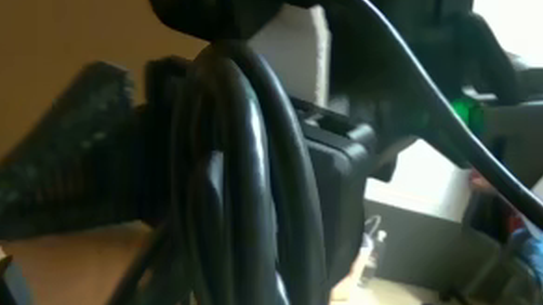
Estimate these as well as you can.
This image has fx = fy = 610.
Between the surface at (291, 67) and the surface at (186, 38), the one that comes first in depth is the surface at (291, 67).
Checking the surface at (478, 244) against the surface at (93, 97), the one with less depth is the surface at (93, 97).
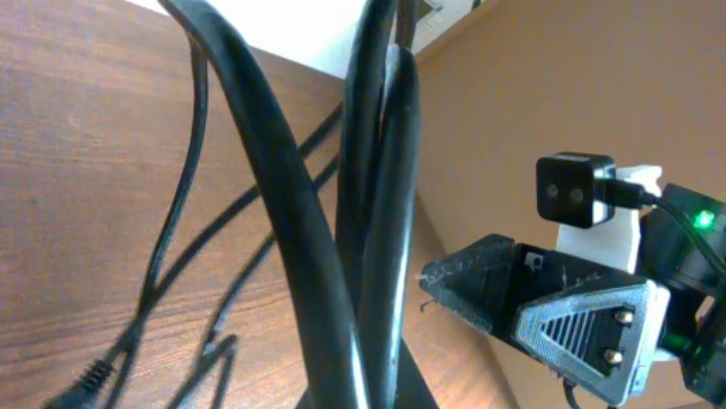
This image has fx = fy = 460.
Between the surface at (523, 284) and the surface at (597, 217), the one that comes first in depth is the surface at (597, 217).
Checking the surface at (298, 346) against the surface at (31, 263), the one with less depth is the surface at (31, 263).
